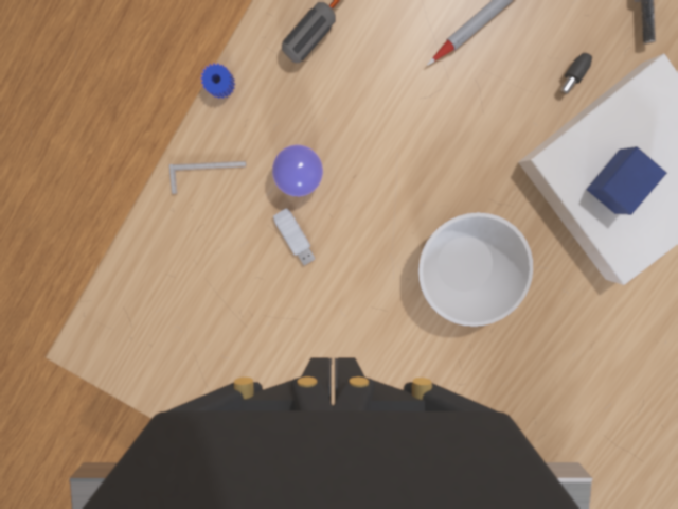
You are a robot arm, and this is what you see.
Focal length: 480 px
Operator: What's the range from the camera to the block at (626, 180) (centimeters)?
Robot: 37.5
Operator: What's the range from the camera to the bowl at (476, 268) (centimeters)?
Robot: 43.3
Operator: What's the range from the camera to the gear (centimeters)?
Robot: 40.0
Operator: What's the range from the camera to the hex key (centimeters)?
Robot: 41.6
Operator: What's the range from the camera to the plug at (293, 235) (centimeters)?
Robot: 42.2
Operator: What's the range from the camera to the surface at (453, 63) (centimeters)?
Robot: 41.3
